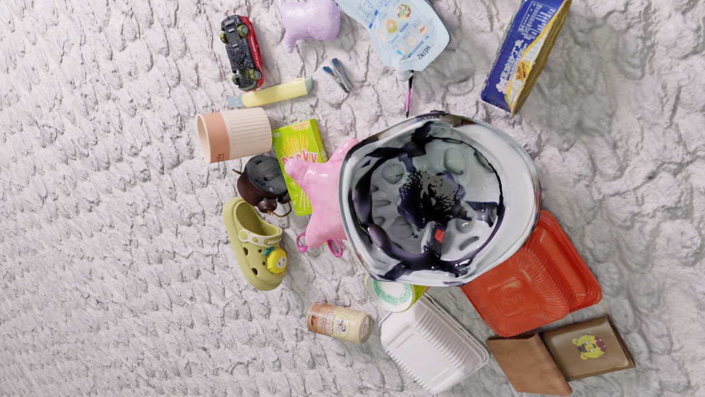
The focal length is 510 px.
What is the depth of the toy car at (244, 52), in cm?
82.9
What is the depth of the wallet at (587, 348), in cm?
74.9
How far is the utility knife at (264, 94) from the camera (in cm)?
85.3
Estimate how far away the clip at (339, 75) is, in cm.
77.5
